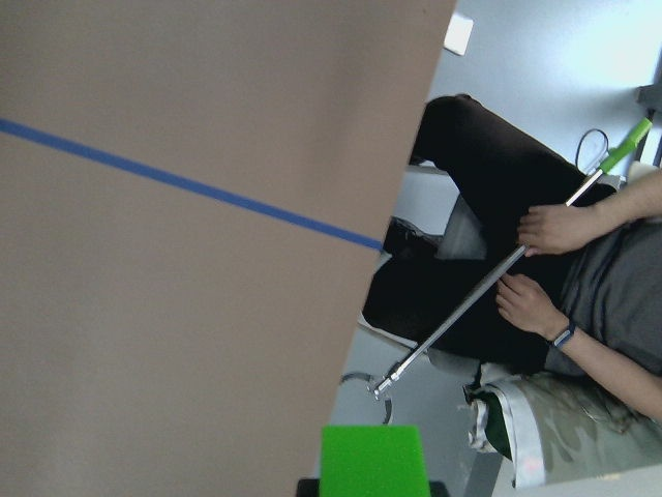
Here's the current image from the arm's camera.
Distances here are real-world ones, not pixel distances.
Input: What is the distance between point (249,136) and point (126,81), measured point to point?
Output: They're about 11.0 centimeters apart.
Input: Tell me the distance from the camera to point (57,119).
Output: About 38.1 centimeters from the camera.
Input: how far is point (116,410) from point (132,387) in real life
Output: Somewhere around 2.4 centimeters.
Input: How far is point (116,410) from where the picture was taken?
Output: Looks like 42.8 centimeters.
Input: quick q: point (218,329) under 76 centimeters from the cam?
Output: Yes.
